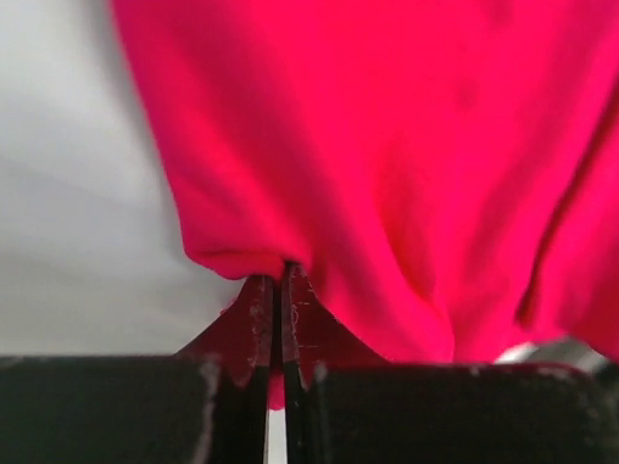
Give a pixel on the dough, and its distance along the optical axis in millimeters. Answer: Not in the image.
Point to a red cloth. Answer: [402, 132]
